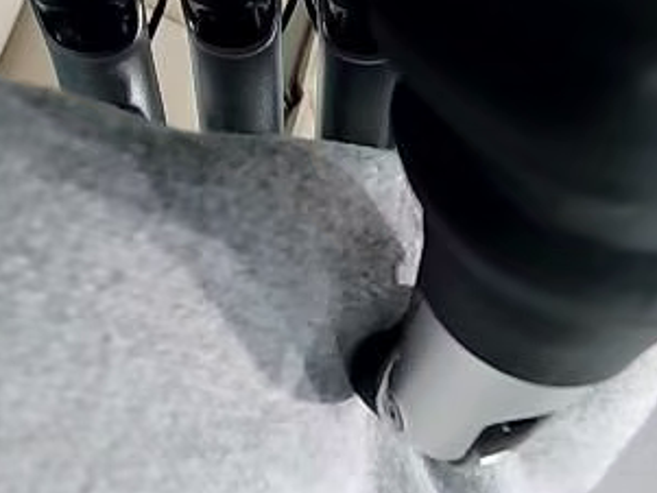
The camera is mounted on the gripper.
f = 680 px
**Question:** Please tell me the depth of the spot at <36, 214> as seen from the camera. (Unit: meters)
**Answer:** 0.08 meters.

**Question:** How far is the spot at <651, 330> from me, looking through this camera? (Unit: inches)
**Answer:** 3 inches.

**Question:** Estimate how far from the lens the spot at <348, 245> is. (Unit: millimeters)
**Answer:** 92 millimeters.

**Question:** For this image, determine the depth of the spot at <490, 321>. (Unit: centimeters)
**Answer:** 8 centimeters.

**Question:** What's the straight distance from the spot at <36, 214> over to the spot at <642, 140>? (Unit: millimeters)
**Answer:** 64 millimeters.

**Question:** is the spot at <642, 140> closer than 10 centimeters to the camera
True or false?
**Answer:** True.

